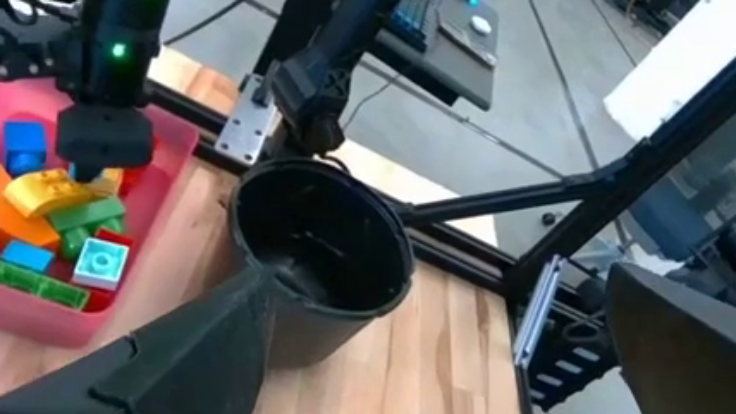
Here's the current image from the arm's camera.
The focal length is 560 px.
Input: What's the forward offset of the small blue block at x=24, y=255 from the fingertips along the tool axis?
1. 0.681 m
2. 0.295 m
3. 0.448 m
4. 0.194 m
Output: 2.
Input: L/R offset to the small blue block at x=24, y=255 from the tips?
1. 0.304 m left
2. 0.304 m right
Output: 1.
